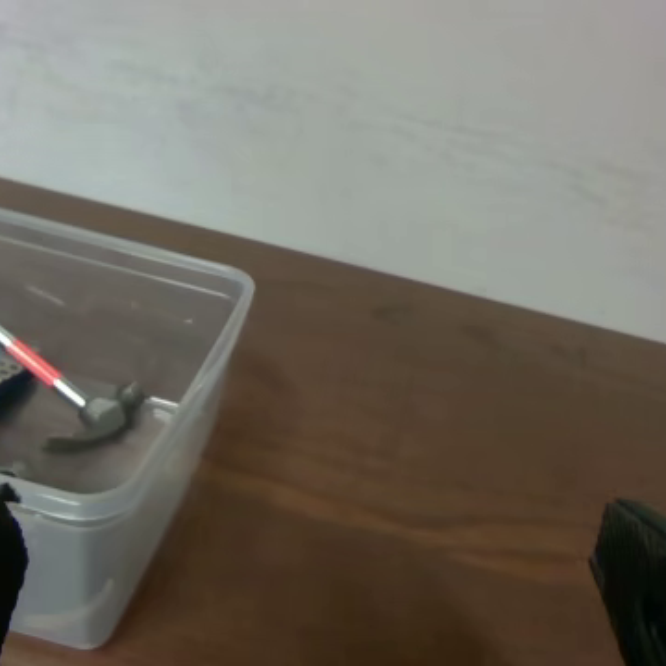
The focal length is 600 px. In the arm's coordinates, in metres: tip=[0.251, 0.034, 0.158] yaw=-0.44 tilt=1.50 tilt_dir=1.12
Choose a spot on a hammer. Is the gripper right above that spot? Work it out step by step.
Hammer: at (106, 413)
Spot straight below the gripper: below the picture
Gap right in the picture ≈ -0.093 m
Gap up in the picture ≈ 0.212 m
Picture right, in the arm's axes = (cos(yaw), sin(yaw)) = (cos(-0.44), sin(-0.44)) = (0.905, -0.426)
Picture up, in the arm's axes = (-sin(yaw), cos(yaw)) = (0.426, 0.905)
Move = gap right × picture right + gap up × picture up = -0.093 × (0.905, -0.426) + 0.212 × (0.426, 0.905) = (0.006, 0.231) m
New position = tip + move = (0.251, 0.034) + (0.006, 0.231) = (0.257, 0.265) m
Length of the move = √(0.006² + 0.231²) = 0.231 m
Lined up (within 0.02 m)? 0.231 ≥ 0.02, so no
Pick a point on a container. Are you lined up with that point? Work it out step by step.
Container: at (130, 311)
Spot straight below the gripper: below the picture
Gap right in the picture ≈ -0.091 m
Gap up in the picture ≈ 0.251 m
Picture right, in the arm's axes = (cos(yaw), sin(yaw)) = (cos(-0.44), sin(-0.44)) = (0.905, -0.426)
Picture up, in the arm's axes = (-sin(yaw), cos(yaw)) = (0.426, 0.905)
Move = gap right × picture right + gap up × picture up = -0.091 × (0.905, -0.426) + 0.251 × (0.426, 0.905) = (0.025, 0.266) m
New position = tip + move = (0.251, 0.034) + (0.025, 0.266) = (0.276, 0.300) m
Length of the move = √(0.025² + 0.266²) = 0.267 m
Lined up (within 0.02 m)? 0.267 ≥ 0.02, so no
